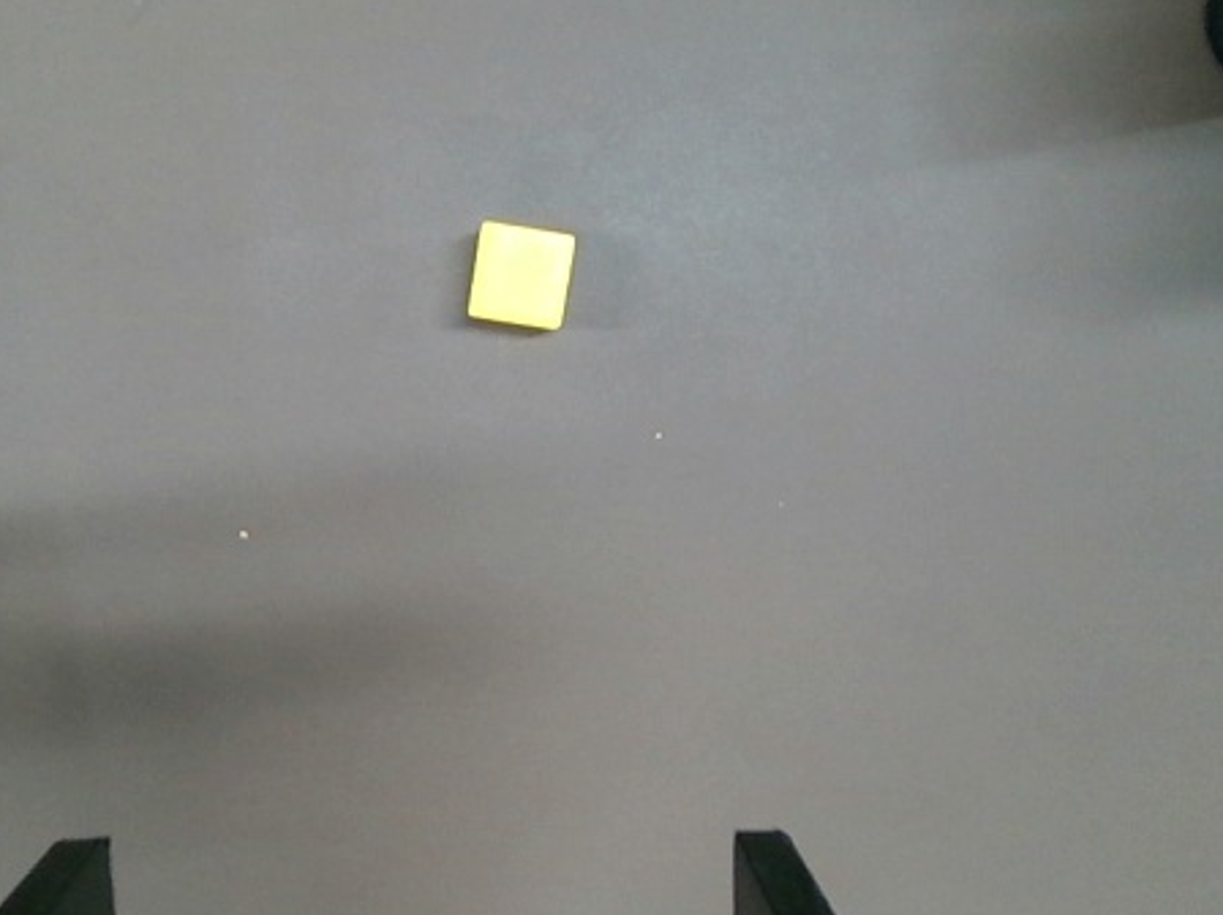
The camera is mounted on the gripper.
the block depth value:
54 cm.
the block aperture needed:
5 cm.
